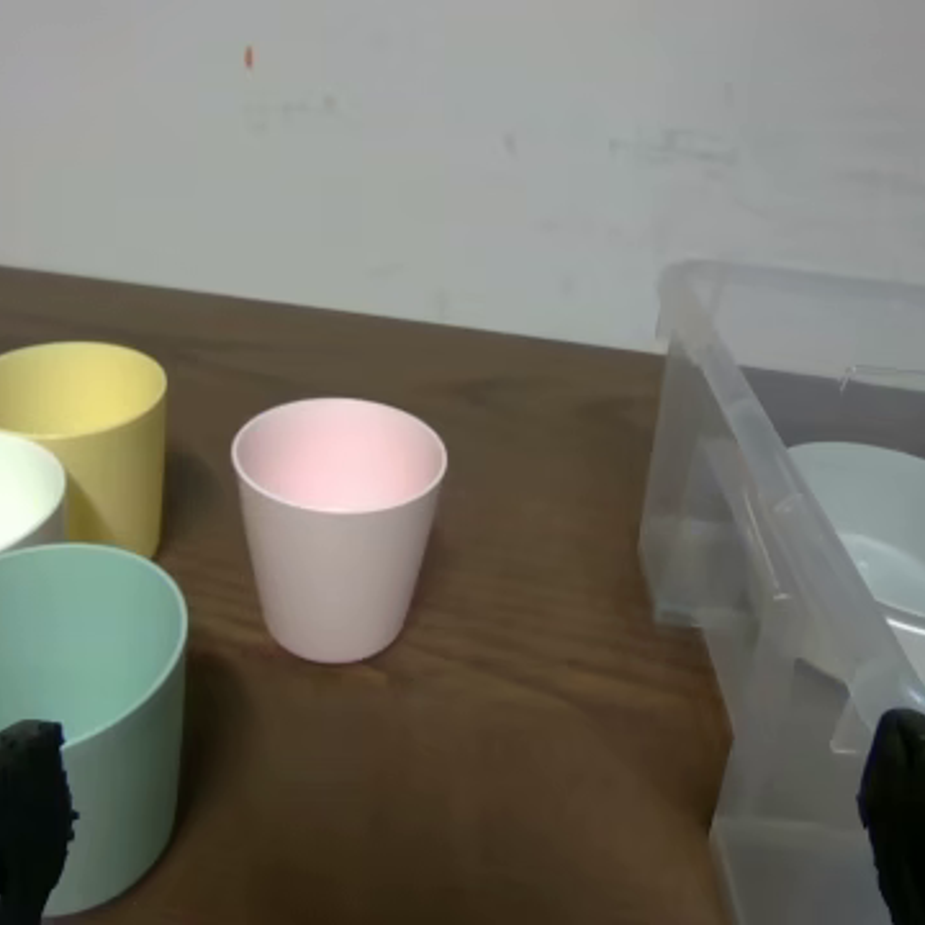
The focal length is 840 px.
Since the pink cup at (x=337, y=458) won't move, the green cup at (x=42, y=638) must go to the right in the image to meet it.
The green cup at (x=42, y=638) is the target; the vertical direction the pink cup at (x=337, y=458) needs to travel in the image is down.
